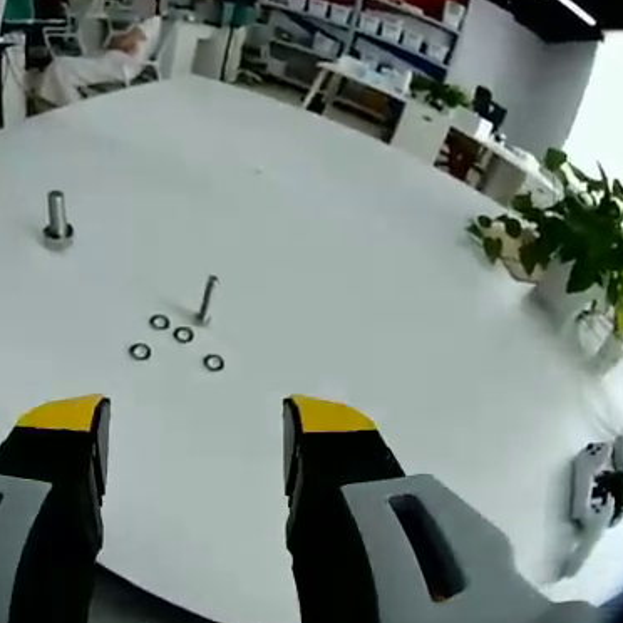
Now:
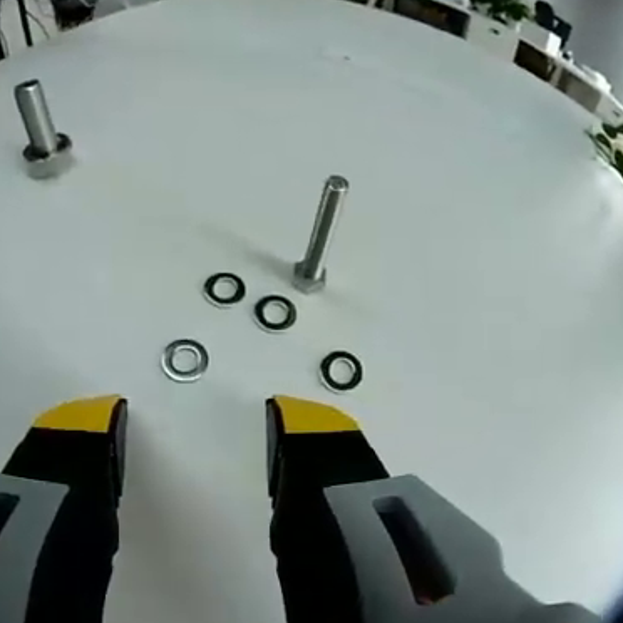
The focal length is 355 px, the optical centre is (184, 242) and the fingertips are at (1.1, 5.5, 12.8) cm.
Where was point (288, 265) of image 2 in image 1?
[192, 313]
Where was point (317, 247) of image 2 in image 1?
[204, 306]
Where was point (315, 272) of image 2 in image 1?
[204, 318]
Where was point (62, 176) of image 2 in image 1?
[66, 251]
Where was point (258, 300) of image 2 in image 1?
[175, 329]
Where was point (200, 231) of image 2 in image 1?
[149, 289]
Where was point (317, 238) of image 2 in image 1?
[204, 302]
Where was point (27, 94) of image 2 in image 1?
[56, 201]
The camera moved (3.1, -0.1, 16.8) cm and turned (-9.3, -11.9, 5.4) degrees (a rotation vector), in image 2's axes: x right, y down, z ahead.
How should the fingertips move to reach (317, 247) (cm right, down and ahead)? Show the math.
In image 1: (204, 306)
Lens distortion: too large to triangulate
Depth by eye ≈ 13.9 cm
Right of the camera ≈ 5.5 cm
Down from the camera ≈ 0.2 cm
Offset = (right, down, depth) - fingertips = (5.5, 0.2, 13.9) - (1.1, 5.5, 12.8) = (4.4, -5.3, 1.1) cm
Between the fingers? no
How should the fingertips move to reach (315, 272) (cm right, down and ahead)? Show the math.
In image 1: (204, 318)
Lens distortion: too large to triangulate
Depth by eye ≈ 14.9 cm
Right of the camera ≈ 5.8 cm
Down from the camera ≈ 1.3 cm
Offset = (right, down, depth) - fingertips = (5.8, 1.3, 14.9) - (1.1, 5.5, 12.8) = (4.7, -4.2, 2.1) cm
Between the fingers? no
